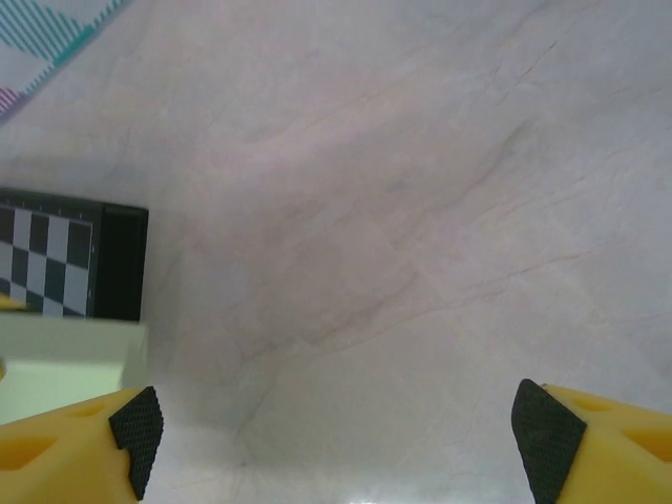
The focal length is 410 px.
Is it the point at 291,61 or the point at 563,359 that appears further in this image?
the point at 291,61

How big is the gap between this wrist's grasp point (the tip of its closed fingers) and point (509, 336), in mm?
149

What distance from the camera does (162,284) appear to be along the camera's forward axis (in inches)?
14.41

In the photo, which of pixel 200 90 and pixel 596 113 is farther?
pixel 200 90

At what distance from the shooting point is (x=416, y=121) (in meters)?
0.238

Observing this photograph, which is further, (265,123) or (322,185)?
(265,123)

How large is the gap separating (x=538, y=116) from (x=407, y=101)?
72 mm

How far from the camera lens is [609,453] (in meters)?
0.063

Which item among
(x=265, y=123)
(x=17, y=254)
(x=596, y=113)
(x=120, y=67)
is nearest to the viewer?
(x=596, y=113)

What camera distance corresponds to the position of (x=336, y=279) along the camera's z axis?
0.268m

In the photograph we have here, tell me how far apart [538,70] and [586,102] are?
2.8 cm

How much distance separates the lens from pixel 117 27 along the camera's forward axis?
407mm

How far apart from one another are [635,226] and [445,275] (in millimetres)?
90

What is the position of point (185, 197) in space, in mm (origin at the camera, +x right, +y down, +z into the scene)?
(-124, -47, 350)

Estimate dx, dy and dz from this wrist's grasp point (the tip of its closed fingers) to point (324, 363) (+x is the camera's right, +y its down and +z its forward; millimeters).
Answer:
(-6, 38, 180)

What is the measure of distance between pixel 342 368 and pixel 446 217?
4.53 inches

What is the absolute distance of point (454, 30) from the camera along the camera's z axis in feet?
0.743

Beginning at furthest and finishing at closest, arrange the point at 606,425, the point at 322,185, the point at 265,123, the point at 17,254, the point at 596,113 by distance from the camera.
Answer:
the point at 17,254 > the point at 265,123 > the point at 322,185 > the point at 596,113 > the point at 606,425

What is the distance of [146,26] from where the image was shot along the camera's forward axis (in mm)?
380

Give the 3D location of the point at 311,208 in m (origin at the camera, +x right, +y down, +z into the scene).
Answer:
(-0.013, -0.030, 0.279)

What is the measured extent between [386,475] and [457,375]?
0.261 ft

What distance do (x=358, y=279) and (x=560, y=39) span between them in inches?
6.47

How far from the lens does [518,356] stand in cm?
20.9

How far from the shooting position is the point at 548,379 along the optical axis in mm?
201

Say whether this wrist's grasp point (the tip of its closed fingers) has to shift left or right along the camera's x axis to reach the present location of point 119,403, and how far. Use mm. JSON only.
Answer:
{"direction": "left", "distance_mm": 43}

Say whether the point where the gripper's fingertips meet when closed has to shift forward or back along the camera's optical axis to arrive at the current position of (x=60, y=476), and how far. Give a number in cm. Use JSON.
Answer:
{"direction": "back", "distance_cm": 3.1}

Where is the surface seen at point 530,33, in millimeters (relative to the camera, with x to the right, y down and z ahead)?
(100, -111, 206)
